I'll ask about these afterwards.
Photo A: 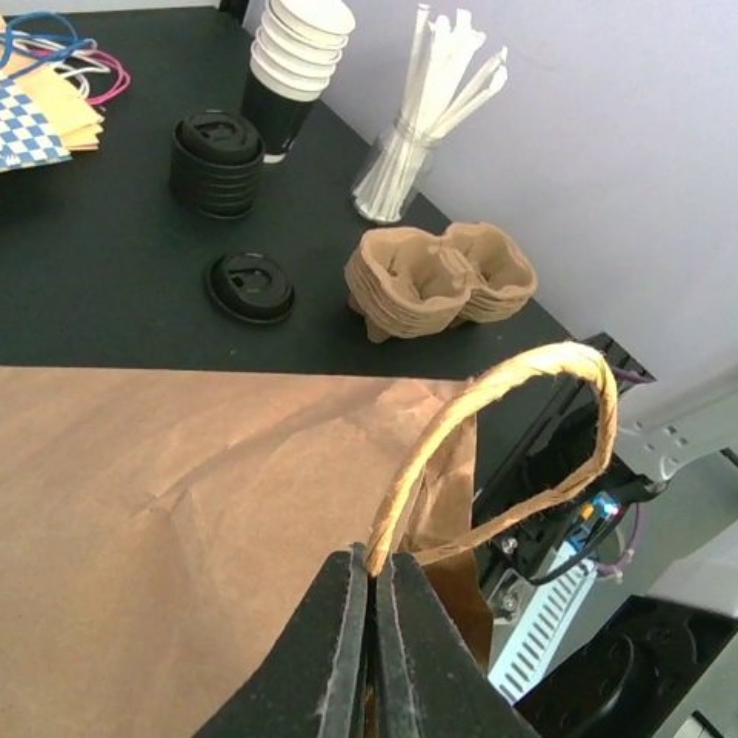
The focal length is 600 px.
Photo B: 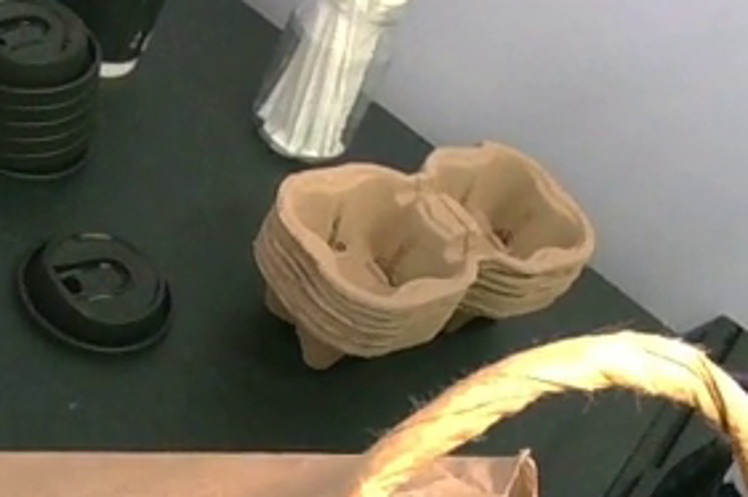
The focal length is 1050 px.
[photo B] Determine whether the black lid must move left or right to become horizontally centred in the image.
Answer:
Right.
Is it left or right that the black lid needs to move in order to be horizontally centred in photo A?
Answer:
Right.
